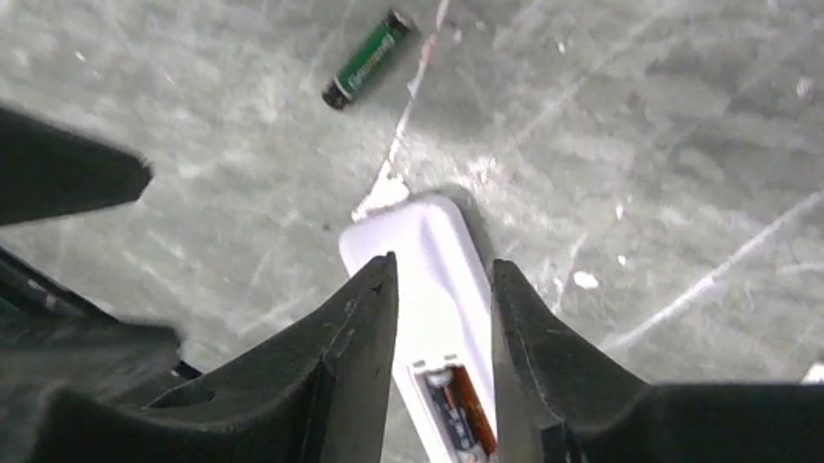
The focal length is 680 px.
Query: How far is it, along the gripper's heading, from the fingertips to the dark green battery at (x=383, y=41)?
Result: 10.7cm
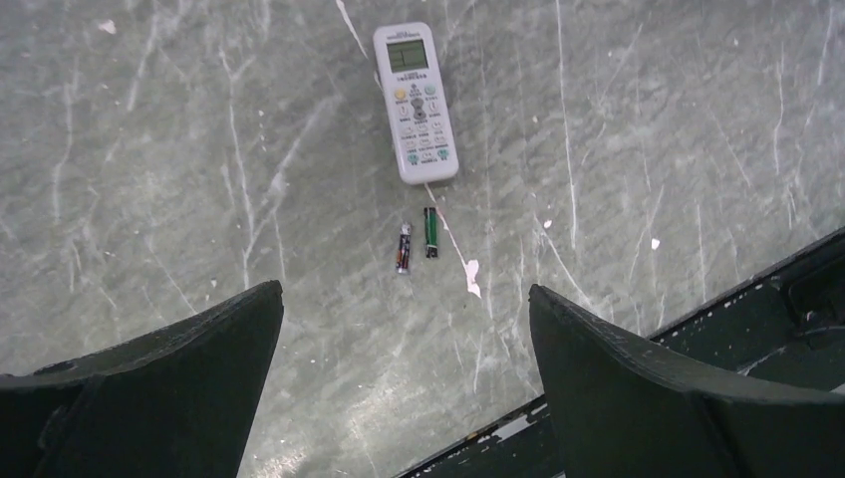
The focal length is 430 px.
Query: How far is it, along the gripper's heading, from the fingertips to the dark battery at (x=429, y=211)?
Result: 16.8cm
